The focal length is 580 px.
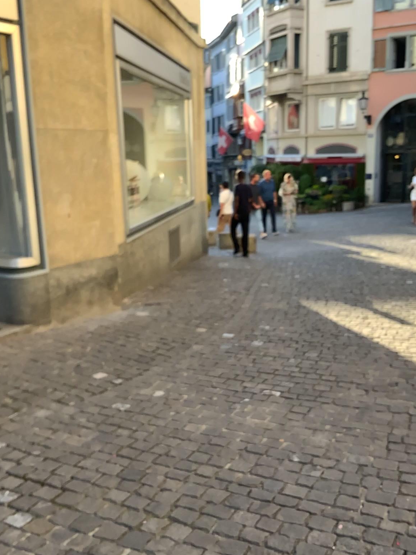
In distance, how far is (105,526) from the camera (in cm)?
223

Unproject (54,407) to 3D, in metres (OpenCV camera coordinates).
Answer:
(-0.89, 0.75, 3.37)

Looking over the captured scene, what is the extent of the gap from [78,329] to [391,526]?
3338 millimetres

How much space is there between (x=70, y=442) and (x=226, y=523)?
1.04 meters

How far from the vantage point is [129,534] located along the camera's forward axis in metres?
2.17

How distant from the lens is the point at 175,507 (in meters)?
2.35

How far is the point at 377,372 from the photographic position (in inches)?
157

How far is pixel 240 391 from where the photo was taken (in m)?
3.64

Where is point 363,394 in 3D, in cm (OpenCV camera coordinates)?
(97, 72, 359)

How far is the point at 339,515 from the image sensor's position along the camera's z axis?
2.29m

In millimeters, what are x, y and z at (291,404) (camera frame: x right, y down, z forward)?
(491, 752, 3420)

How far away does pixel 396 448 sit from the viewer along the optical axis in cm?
287

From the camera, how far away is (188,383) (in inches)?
148

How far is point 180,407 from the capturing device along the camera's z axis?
11.1ft
